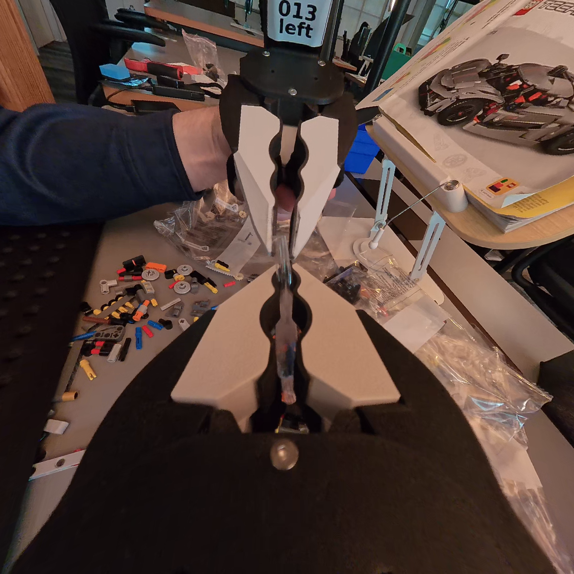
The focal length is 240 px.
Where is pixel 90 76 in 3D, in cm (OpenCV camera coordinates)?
(-83.0, -88.9, 101.7)

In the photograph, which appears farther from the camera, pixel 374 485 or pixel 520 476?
pixel 520 476

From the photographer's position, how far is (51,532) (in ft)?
0.139

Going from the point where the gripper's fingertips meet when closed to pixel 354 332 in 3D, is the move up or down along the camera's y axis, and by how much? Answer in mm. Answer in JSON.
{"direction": "down", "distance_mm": 31}

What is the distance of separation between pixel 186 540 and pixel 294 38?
0.818 ft

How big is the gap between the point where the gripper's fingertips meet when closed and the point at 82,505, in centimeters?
12.7

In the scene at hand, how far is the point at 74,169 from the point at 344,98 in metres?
0.263

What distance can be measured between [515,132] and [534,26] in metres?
0.143

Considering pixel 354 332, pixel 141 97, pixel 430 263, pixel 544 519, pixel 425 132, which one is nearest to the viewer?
pixel 354 332

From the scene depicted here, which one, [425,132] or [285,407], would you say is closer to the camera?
[285,407]

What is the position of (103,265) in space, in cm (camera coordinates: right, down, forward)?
(-22.5, -2.7, 29.5)

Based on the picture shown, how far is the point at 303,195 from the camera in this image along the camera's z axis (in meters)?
0.135

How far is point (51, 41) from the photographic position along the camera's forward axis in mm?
3392

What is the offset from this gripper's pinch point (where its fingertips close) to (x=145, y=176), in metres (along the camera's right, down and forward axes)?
(-0.155, -0.106, 0.110)

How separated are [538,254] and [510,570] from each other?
1.349 m

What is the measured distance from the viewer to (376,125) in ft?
1.103

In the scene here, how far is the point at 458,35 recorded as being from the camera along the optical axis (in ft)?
1.237

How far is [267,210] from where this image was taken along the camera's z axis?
13.1 cm

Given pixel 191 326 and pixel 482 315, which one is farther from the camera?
pixel 482 315

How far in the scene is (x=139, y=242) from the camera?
1.088ft

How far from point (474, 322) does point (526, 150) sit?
0.829 feet

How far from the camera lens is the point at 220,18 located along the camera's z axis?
1702 mm

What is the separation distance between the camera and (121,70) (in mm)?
631

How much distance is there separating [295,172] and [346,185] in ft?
1.581

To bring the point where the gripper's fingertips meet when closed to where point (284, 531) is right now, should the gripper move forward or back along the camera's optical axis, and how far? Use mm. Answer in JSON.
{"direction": "back", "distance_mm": 113}

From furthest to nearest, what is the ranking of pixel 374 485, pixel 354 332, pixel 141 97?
pixel 141 97 > pixel 354 332 > pixel 374 485

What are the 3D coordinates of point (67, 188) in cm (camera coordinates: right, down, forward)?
(-22.6, -10.2, 24.8)
